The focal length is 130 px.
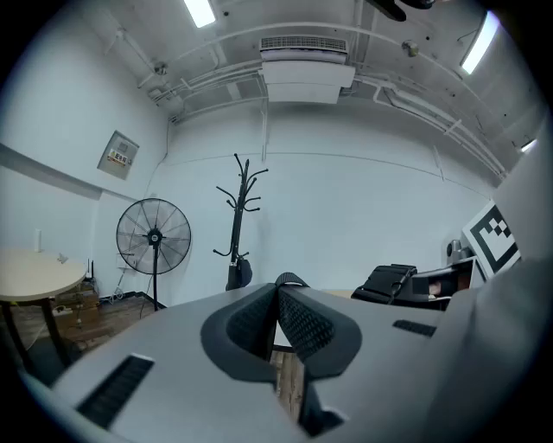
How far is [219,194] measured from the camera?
1501 millimetres

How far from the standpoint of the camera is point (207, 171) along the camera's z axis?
5.241 ft

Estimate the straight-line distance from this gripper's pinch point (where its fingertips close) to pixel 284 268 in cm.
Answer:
120.8

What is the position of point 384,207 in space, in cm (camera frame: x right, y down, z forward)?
(123.1, -14.4, 123.8)

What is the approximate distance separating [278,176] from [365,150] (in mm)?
1210

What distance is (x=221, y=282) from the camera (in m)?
1.292

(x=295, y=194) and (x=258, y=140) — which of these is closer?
(x=295, y=194)

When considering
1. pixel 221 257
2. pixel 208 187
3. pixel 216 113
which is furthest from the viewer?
pixel 216 113

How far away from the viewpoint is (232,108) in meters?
1.791

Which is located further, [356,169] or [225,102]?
[225,102]

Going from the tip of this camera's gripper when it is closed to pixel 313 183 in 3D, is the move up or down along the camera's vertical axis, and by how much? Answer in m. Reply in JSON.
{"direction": "up", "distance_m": 0.451}

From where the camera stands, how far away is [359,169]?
4.441ft

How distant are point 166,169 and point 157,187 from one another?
13.33 inches

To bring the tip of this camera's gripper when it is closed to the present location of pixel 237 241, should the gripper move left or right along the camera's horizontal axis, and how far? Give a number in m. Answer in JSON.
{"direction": "left", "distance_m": 0.284}

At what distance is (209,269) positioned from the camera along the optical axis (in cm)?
133.4

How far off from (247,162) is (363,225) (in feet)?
4.253

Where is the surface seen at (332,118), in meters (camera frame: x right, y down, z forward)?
(0.814, -1.459, 1.528)

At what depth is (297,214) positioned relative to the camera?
52.50 inches

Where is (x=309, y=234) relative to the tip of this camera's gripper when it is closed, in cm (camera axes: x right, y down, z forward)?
(33.1, 8.9, 116.9)

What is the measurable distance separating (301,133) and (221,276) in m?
2.011

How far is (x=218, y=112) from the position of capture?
1.818m

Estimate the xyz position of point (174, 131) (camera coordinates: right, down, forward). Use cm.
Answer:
(-196.2, -173.0, 187.4)

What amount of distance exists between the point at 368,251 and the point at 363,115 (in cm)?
202.8

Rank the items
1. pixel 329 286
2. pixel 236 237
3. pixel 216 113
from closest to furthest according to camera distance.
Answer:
pixel 236 237 < pixel 329 286 < pixel 216 113

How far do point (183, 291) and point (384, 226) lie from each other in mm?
2495

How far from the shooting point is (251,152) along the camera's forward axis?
5.124 feet
